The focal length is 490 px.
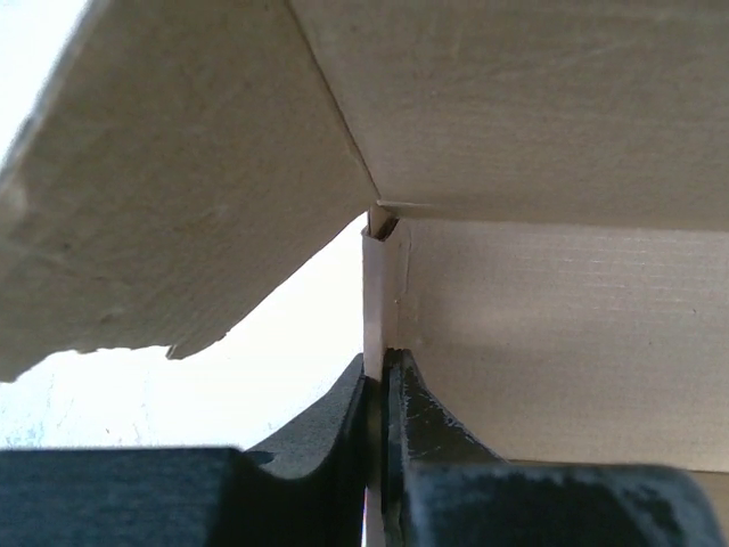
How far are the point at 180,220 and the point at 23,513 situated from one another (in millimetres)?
38

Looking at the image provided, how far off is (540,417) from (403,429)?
10.2 cm

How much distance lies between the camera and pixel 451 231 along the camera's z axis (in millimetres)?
159

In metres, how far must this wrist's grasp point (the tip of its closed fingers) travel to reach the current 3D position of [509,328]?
0.046

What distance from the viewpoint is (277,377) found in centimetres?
19.4

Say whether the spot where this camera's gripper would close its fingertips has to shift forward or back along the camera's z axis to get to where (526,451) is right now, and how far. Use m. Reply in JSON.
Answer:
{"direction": "forward", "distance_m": 0.024}

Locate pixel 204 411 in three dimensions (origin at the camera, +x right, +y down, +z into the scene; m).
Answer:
(-0.062, 0.054, 0.198)

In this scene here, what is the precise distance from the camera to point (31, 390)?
8.30 inches

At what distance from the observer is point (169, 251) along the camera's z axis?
0.067 metres

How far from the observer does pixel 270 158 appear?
6.7 cm

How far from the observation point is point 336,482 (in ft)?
0.232

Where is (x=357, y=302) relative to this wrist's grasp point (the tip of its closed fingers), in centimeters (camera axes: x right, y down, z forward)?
(-0.9, -1.4, 4.3)

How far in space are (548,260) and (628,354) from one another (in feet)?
0.146

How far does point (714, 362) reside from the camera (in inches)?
6.23

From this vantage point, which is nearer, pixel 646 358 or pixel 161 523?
pixel 161 523

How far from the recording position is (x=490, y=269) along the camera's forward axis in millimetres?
160

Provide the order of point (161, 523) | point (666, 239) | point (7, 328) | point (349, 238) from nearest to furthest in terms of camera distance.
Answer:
1. point (161, 523)
2. point (7, 328)
3. point (666, 239)
4. point (349, 238)

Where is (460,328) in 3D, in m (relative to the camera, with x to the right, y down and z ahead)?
(0.033, 0.019, 0.165)

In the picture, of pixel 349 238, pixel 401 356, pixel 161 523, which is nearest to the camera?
pixel 161 523

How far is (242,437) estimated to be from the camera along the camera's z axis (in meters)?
0.195

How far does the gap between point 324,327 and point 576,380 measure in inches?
3.75

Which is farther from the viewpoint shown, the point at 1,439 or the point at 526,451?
the point at 1,439

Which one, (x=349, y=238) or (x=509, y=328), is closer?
(x=509, y=328)

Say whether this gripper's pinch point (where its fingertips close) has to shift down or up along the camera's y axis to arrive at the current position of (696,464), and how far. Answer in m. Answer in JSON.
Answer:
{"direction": "down", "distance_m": 0.043}

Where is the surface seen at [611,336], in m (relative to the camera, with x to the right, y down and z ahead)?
(0.085, 0.022, 0.161)

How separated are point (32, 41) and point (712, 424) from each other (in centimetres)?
30.9

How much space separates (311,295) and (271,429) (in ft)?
0.177
